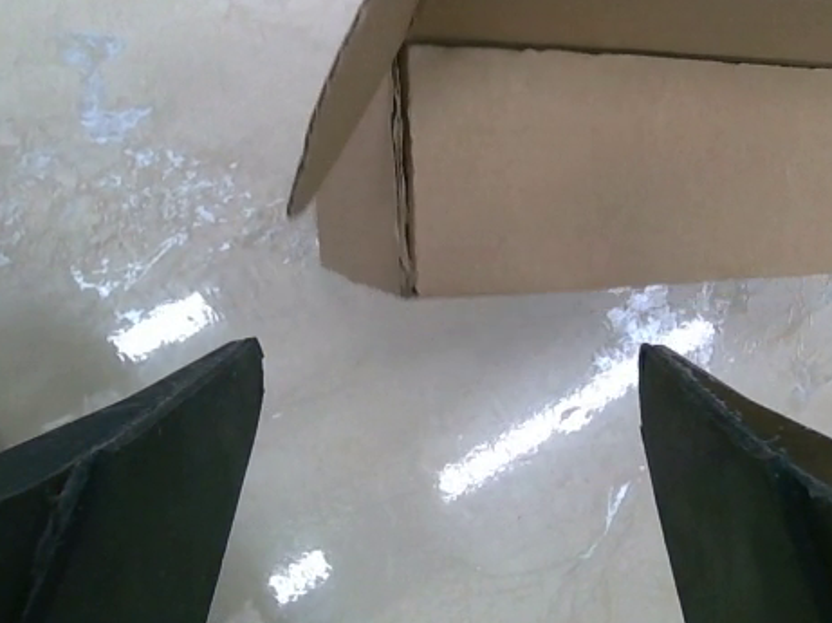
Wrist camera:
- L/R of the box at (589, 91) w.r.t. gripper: right
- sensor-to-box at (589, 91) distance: 180 millimeters
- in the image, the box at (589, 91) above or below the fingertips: above
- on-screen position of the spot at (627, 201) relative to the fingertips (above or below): above
